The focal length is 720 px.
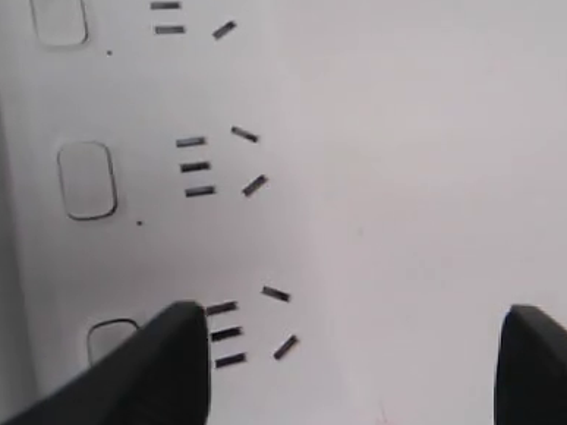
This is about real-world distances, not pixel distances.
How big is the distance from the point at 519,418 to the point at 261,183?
100mm

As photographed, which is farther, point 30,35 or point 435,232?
point 435,232

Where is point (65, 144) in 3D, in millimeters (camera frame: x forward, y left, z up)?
(174, 51, 16)

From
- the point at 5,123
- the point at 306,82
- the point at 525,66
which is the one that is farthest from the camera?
the point at 525,66

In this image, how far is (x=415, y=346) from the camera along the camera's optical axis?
0.747 ft

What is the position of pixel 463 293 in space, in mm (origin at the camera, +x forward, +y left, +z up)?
(236, -60, -27)

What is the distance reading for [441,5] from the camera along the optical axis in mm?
247

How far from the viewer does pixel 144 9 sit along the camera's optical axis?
18.5 centimetres

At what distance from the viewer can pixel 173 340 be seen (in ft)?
0.334

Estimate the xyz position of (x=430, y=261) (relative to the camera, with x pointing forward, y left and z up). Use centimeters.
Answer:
(23.3, -4.8, -1.6)

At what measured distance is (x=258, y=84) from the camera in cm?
19.3

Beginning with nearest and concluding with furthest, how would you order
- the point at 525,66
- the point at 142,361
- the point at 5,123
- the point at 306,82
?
the point at 142,361 < the point at 5,123 < the point at 306,82 < the point at 525,66

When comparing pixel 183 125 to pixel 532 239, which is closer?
pixel 183 125

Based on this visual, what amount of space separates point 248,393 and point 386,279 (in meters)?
0.067

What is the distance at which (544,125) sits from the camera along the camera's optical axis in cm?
25.7

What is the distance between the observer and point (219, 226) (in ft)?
0.601

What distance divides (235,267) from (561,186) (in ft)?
0.449

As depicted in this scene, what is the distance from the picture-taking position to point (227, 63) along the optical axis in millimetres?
191

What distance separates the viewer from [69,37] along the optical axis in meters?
0.178

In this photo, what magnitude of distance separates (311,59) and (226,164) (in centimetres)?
5.9

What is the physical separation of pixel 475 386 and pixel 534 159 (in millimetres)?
83

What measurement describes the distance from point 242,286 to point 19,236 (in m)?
0.052

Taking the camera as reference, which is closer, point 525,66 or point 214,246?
point 214,246
